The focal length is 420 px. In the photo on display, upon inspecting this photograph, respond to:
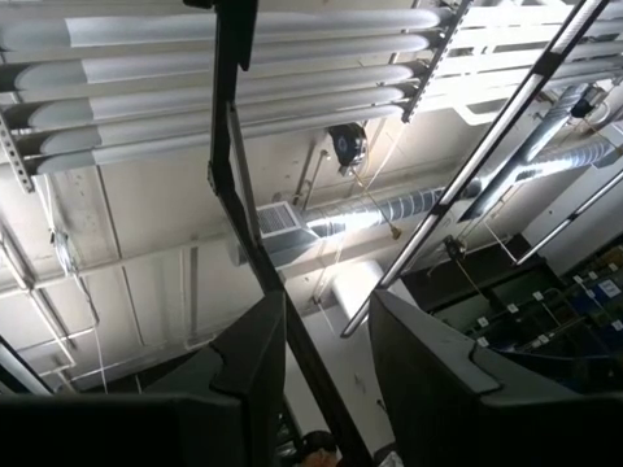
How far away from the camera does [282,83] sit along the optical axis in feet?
6.973

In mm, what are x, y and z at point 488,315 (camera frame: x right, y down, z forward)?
(2502, 1169, 6028)

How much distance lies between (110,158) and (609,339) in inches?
260.11

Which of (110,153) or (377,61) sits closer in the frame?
(110,153)

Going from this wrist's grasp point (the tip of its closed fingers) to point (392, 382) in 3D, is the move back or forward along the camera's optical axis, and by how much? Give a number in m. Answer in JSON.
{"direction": "back", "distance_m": 0.021}

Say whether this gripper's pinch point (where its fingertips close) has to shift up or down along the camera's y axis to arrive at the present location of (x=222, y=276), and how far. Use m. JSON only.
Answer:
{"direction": "down", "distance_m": 0.402}

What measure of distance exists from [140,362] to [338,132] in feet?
12.028

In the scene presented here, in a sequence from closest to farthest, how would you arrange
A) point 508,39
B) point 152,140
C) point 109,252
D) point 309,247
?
point 152,140, point 508,39, point 109,252, point 309,247

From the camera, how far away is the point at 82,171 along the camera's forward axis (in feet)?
8.131

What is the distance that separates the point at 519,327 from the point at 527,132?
10.714 feet

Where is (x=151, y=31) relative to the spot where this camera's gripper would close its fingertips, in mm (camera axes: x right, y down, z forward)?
(-611, -781, 1446)

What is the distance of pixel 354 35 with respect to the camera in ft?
6.804

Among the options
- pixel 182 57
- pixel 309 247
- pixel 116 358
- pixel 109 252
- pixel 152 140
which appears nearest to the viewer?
pixel 182 57

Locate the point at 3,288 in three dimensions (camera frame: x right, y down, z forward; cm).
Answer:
(-224.6, 40.1, 293.5)

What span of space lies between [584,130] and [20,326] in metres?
5.718

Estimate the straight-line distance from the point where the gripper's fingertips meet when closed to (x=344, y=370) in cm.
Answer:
541.6

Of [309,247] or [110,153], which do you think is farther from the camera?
[309,247]

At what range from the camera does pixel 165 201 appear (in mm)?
2955

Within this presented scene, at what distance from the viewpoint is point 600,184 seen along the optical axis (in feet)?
17.706

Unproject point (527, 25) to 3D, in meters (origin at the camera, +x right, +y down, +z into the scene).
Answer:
(1.310, -1.267, 2.598)

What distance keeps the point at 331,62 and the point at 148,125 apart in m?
0.998

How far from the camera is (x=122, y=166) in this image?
2574mm

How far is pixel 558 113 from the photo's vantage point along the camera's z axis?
3536 millimetres

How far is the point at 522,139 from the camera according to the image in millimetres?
3859

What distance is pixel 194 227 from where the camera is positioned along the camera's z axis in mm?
3315

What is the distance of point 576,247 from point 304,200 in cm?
466.3

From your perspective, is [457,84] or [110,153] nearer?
[110,153]
